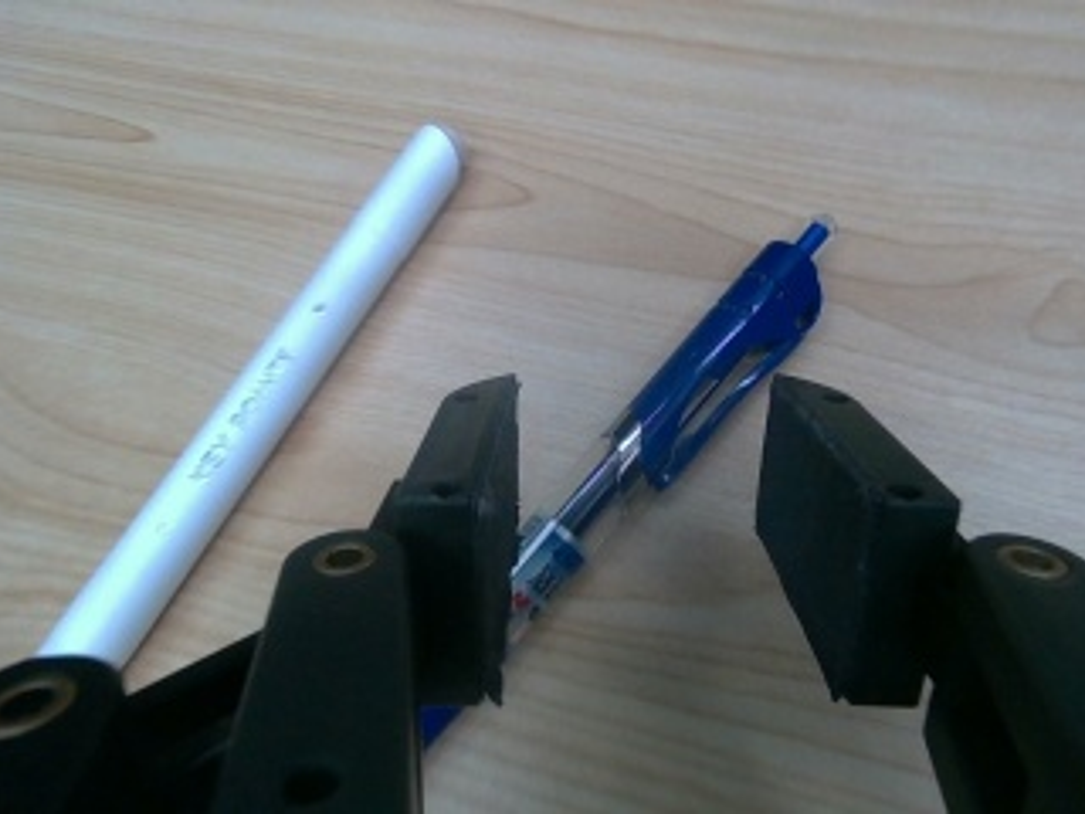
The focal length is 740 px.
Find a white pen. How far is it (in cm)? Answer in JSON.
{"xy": [116, 605], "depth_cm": 12.4}
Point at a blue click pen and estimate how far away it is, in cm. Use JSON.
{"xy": [757, 323], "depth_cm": 13.0}
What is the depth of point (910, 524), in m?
0.07
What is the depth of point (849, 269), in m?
0.14
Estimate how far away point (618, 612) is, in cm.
12.3
